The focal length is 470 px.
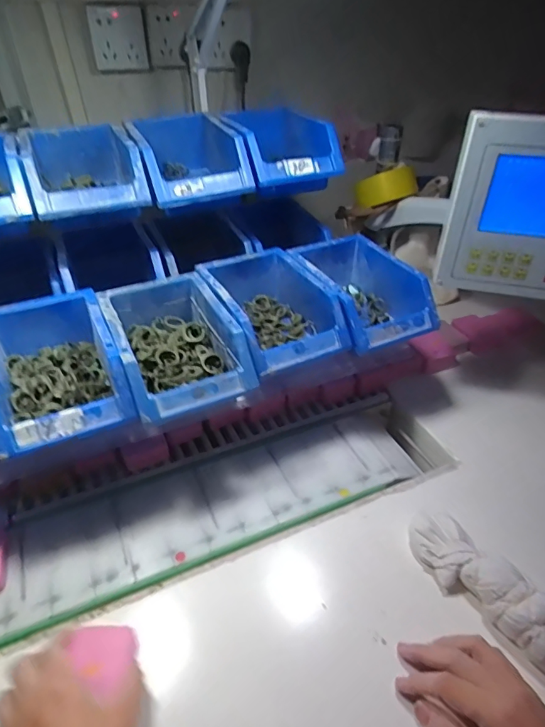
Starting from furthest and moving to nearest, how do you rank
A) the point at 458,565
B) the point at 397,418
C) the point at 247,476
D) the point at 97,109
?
the point at 97,109 > the point at 397,418 > the point at 247,476 > the point at 458,565

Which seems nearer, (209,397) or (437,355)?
(209,397)

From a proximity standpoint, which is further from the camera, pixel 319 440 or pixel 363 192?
pixel 363 192

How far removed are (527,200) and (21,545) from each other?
0.674 metres

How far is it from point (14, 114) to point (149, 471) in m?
0.486

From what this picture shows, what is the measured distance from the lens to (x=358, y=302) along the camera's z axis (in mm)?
656

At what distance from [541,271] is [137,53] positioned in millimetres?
735

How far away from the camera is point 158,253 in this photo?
2.007 ft

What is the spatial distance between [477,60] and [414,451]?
1.990 feet

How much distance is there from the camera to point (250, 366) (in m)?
0.483

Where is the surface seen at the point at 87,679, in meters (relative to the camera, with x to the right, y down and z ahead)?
(-0.150, 0.256, 0.380)

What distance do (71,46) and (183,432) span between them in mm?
683

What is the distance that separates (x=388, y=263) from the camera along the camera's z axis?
2.010 feet

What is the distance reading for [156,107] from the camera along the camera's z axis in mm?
900

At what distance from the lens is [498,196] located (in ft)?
1.847

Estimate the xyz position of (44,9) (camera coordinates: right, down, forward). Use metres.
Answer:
(-0.362, -0.561, 0.744)

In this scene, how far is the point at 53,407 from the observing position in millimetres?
460

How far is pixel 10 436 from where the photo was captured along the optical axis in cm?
41.3

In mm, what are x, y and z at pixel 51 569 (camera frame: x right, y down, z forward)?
(-217, 202, 460)

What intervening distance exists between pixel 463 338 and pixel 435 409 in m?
0.140

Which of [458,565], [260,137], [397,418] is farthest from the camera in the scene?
[260,137]

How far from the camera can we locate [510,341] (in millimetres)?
725
